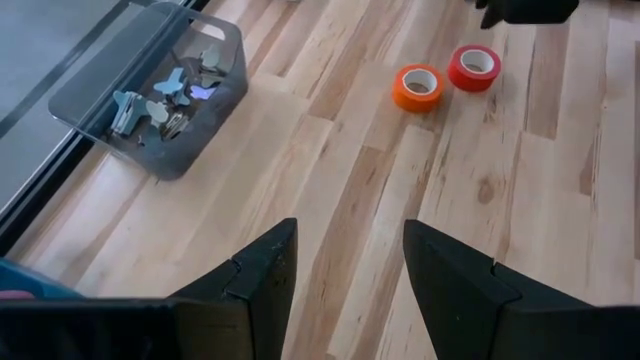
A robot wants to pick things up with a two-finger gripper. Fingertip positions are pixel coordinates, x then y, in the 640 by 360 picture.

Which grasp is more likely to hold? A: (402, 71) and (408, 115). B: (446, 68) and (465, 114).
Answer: A

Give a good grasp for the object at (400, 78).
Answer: [[385, 83], [446, 101]]

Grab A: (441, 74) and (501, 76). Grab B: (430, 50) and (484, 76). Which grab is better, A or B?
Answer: A

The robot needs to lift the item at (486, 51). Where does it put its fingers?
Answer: [[443, 61], [500, 84]]

